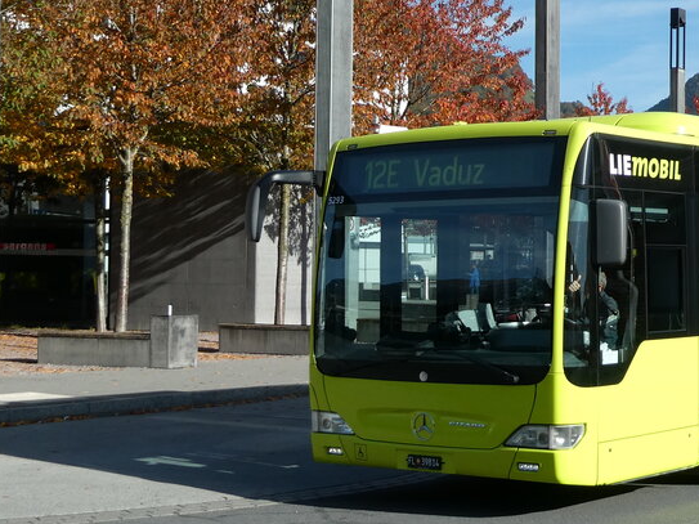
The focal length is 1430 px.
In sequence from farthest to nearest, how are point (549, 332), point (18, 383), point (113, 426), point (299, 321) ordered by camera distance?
point (299, 321)
point (18, 383)
point (113, 426)
point (549, 332)

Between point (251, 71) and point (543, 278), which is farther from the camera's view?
point (251, 71)

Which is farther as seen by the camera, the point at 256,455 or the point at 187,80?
the point at 187,80

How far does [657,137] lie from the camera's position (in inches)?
400

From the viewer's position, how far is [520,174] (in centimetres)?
966

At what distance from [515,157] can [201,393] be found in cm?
907

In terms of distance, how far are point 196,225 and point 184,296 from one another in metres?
1.63

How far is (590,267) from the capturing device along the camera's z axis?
9.40 metres

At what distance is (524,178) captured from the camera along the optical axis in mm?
9622

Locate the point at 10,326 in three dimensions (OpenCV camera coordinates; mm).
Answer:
(-7692, 1462, 33853)

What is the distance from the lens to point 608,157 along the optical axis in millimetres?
9690

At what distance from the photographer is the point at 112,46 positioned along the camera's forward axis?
2655 cm

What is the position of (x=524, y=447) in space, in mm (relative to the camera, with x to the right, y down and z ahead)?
(1132, 1200, 9235)

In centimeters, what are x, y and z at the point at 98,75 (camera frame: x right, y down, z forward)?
(-452, -339, 2657)

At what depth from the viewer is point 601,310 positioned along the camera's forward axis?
9456 mm

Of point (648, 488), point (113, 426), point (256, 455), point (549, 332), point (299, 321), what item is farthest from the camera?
point (299, 321)

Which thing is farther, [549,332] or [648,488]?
[648,488]

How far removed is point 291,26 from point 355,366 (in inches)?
777

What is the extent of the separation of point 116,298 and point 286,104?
24.1ft

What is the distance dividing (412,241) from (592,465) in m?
2.01

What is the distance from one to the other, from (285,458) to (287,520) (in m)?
3.17

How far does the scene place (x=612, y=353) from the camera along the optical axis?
9486mm

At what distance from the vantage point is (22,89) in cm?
2565
